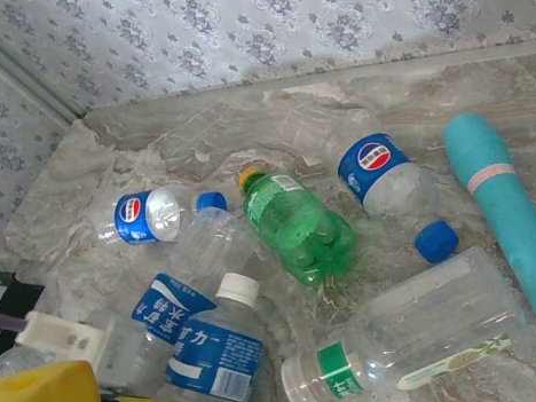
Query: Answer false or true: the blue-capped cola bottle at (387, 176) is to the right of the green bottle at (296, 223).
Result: true
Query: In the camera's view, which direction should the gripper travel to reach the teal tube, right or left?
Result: right
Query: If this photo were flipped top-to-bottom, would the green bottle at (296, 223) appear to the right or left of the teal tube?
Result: left
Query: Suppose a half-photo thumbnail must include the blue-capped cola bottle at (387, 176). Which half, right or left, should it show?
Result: right
